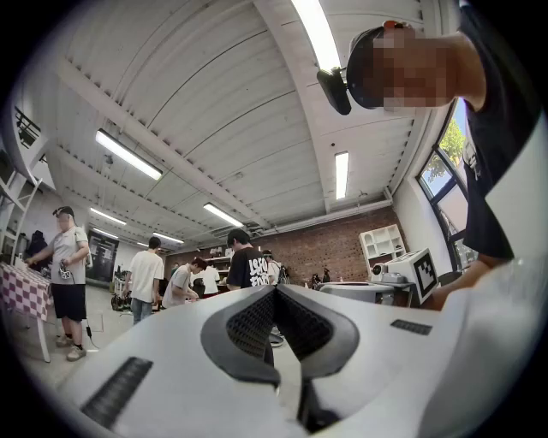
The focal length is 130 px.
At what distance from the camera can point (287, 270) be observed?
3.721 meters

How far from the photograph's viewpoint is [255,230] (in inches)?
173.76

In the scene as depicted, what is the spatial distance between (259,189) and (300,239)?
6.800 ft

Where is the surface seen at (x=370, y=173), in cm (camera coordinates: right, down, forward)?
(210.9, -103.9, 242.2)

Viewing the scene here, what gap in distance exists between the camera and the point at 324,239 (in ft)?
11.899

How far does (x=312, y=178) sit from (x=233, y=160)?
1.608m

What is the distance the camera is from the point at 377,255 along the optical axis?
2.639m

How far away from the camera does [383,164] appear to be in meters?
2.165

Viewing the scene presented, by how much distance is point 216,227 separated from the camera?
4.361 meters

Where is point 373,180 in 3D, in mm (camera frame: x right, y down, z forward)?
(2375, -961, 2629)

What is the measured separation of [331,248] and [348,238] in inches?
22.41

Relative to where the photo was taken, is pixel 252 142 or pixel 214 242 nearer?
pixel 252 142

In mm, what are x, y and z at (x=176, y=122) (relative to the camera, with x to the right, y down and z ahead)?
(-1356, -1321, 1239)

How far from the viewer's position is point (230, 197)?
9.274 feet

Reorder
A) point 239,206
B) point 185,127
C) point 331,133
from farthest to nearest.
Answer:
point 239,206, point 331,133, point 185,127

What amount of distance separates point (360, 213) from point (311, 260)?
2.043m

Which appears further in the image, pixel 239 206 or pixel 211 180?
pixel 239 206

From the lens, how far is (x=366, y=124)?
144.4 centimetres

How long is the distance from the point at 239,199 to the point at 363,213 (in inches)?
139.65

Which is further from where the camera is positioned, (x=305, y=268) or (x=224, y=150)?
(x=305, y=268)

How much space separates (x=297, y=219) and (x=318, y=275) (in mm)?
1912

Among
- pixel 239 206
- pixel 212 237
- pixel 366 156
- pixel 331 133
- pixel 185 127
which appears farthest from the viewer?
pixel 212 237

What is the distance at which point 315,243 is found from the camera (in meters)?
3.693
